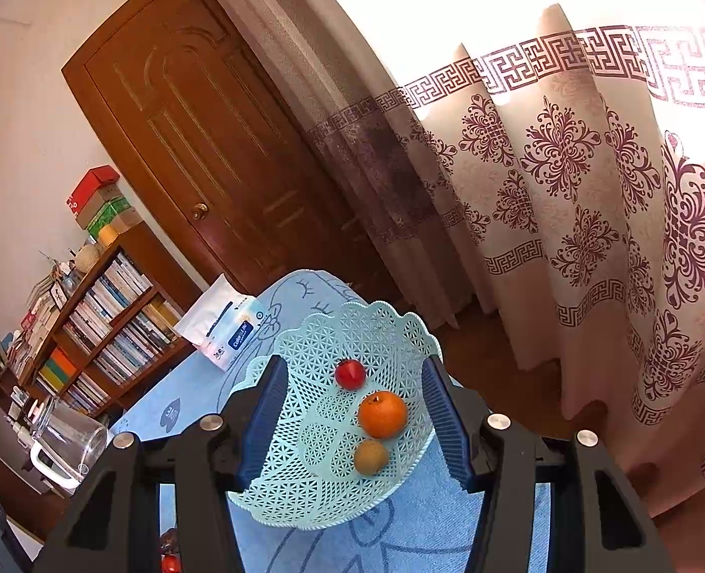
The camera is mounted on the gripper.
farthest of the point at (507, 303) and the point at (193, 88) = point at (193, 88)
lens-to-point at (269, 302) distance (inches) = 21
the point at (256, 518) z distance from camera (inches) = 6
real distance the point at (466, 29) to the point at (256, 518) (inches) = 20
which nearer the point at (328, 388) or the point at (335, 202) = point at (328, 388)
Euclidean distance the point at (335, 202) to the point at (507, 303) (inches) = 35
3D distance between the point at (193, 88) and the point at (269, 302) (inches) = 44
